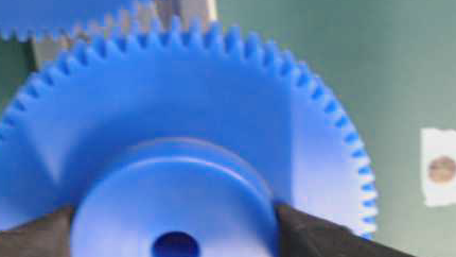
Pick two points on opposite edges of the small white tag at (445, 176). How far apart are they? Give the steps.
Actual size ~ 3.1 cm
Opposite edges: (445, 130), (445, 205)
Size in the image = 205 - 130 = 75 px
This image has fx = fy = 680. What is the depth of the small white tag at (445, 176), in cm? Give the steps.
Distance = focal length * actual size / size in the image = 680 * 3.1 / 75 = 28.1 cm
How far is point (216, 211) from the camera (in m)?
0.154
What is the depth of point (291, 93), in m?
0.157
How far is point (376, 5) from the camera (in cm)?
24.5
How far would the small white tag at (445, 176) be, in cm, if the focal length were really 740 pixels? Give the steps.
Distance = focal length * actual size / size in the image = 740 * 3.1 / 75 = 30.6 cm
